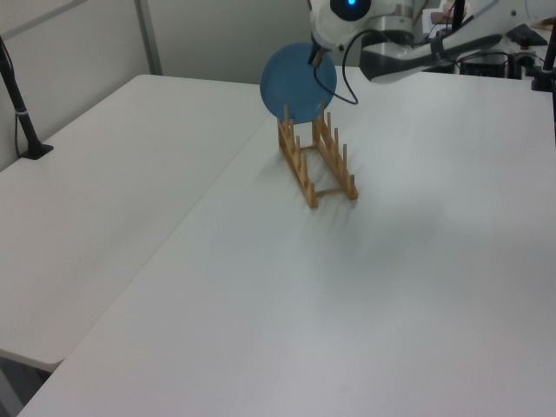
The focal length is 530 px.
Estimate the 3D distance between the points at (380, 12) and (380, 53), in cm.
7.2
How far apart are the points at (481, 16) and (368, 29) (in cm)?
20.8
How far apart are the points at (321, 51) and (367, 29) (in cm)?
18.2
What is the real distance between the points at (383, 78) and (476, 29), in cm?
18.6
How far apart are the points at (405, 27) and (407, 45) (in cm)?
3.3
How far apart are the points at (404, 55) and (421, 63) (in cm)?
3.7
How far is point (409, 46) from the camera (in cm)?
99.8
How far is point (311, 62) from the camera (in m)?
1.209
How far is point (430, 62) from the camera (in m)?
0.958
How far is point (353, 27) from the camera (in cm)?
95.9
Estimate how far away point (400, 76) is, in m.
1.003
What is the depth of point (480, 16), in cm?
87.8
